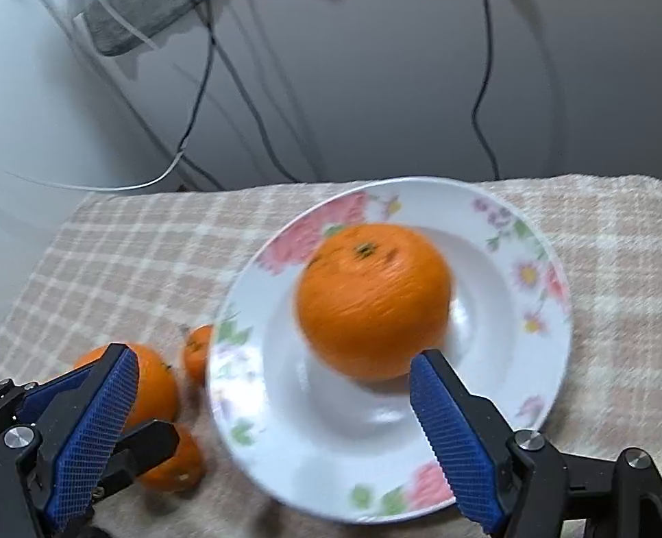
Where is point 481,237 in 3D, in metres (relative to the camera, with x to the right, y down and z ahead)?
(0.078, -0.015, 0.208)

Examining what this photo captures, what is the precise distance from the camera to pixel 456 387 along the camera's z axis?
98mm

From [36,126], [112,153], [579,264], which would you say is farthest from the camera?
[112,153]

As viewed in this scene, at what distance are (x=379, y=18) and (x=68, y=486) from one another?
0.385 m

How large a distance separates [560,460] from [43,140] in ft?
1.862

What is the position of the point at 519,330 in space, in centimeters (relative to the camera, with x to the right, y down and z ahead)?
(8.5, 2.8, 17.6)

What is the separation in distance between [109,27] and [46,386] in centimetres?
43.1

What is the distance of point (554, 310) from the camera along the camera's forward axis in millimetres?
164

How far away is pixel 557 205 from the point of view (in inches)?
8.89

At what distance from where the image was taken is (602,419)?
155 mm

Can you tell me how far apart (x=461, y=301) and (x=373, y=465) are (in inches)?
3.59

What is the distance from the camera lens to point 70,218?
0.448 m

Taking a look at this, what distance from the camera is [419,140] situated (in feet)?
1.425

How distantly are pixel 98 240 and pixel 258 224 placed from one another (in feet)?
0.674

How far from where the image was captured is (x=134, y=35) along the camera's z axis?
15.62 inches

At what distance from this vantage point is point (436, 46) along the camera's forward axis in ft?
1.092

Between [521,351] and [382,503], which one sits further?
[521,351]

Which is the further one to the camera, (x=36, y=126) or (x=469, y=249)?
(x=36, y=126)

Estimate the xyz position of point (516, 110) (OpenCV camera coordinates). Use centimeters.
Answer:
(18.3, -14.7, 36.0)

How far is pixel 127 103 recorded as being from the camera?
1.717 ft

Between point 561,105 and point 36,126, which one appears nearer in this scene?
point 561,105

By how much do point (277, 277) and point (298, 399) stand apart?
72mm

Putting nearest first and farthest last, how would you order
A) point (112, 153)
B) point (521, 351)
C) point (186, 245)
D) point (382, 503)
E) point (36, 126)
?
point (382, 503) < point (521, 351) < point (186, 245) < point (36, 126) < point (112, 153)
